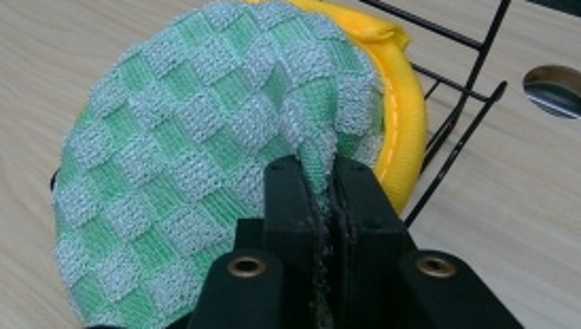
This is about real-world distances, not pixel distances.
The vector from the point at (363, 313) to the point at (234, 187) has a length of 5 cm.
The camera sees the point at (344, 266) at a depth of 8 cm.
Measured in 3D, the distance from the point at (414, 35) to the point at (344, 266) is 31 cm.
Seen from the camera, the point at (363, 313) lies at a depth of 8 cm.
